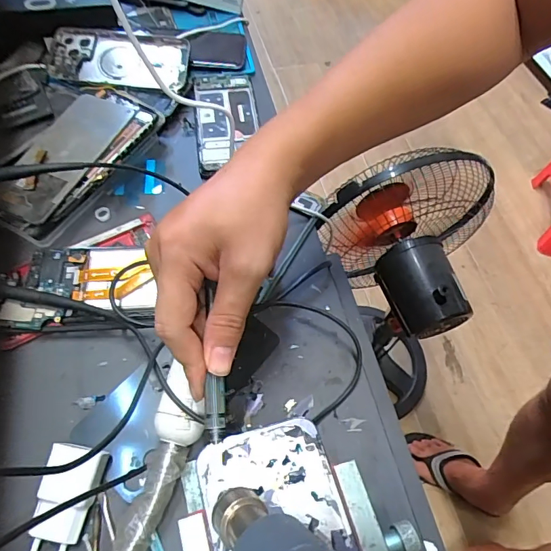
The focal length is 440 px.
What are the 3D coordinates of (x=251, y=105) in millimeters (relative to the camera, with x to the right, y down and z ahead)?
(-29, -200, 512)

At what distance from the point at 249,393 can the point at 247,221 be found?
15.9 cm

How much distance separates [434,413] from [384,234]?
580 mm

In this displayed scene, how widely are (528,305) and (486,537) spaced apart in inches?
24.95

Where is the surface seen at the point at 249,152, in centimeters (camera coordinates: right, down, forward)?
(-1.7, -7.9, 27.9)

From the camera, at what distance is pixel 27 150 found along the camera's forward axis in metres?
0.42

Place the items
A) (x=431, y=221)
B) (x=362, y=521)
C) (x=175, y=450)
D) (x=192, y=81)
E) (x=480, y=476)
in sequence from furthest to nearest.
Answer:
1. (x=480, y=476)
2. (x=431, y=221)
3. (x=192, y=81)
4. (x=175, y=450)
5. (x=362, y=521)

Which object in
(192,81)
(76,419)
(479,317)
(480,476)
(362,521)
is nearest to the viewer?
(362,521)

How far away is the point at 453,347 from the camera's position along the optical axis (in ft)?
3.93

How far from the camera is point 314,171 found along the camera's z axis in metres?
0.30

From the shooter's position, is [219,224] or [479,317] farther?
[479,317]

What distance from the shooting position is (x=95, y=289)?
14.70 inches

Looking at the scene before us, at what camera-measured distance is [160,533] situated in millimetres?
296

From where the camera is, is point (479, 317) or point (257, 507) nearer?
point (257, 507)

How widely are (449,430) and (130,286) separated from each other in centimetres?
96.8

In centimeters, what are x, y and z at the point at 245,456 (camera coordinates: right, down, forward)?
(-1.8, 10.9, 26.2)

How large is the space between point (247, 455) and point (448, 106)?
0.961 ft

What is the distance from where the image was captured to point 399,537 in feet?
0.82

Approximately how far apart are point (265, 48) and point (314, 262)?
1711 millimetres

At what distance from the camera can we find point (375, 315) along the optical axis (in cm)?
121.5

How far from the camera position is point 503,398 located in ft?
3.66

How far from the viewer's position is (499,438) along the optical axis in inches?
41.50

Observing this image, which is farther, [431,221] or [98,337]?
[431,221]
